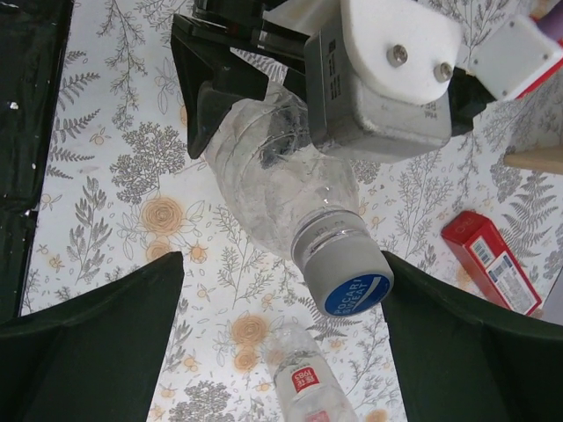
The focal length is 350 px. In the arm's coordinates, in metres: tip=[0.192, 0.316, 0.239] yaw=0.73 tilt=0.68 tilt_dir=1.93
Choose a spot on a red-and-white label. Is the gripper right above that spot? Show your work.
Red-and-white label: at (303, 378)
Where the gripper would land: (278, 259)
Offset right in the image ≈ 0.063 m
Offset up in the image ≈ -0.182 m
Image right, in the arm's axes = (cos(yaw), sin(yaw)) = (cos(0.73), sin(0.73)) = (0.745, 0.667)
Image up, in the arm's axes = (-sin(yaw), cos(yaw)) = (-0.667, 0.745)
Move = offset right * image right + offset up * image up = 0.063 * (0.745, 0.667) + (-0.182) * (-0.667, 0.745) = (0.168, -0.094) m
New position = tip + move = (0.192, 0.316) + (0.168, -0.094) = (0.360, 0.222) m
Length of the move = sqrt(0.168^2 + (-0.094)^2) = 0.193 m
Lined up (within 0.02 m)? 0.193 >= 0.02, so no
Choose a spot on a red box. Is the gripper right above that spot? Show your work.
Red box: at (471, 236)
Where the gripper would land: (278, 259)
Offset right in the image ≈ 0.293 m
Offset up in the image ≈ -0.072 m (as if seen from straight overhead; perspective puts the point's pixel above the landing spot)
Image right, in the arm's axes = (cos(yaw), sin(yaw)) = (cos(0.73), sin(0.73)) = (0.745, 0.667)
Image up, in the arm's axes = (-sin(yaw), cos(yaw)) = (-0.667, 0.745)
Move = offset right * image right + offset up * image up = 0.293 * (0.745, 0.667) + (-0.072) * (-0.667, 0.745) = (0.266, 0.142) m
New position = tip + move = (0.192, 0.316) + (0.266, 0.142) = (0.458, 0.458) m
Length of the move = sqrt(0.266^2 + 0.142^2) = 0.302 m
Lined up (within 0.02 m)? 0.302 >= 0.02, so no
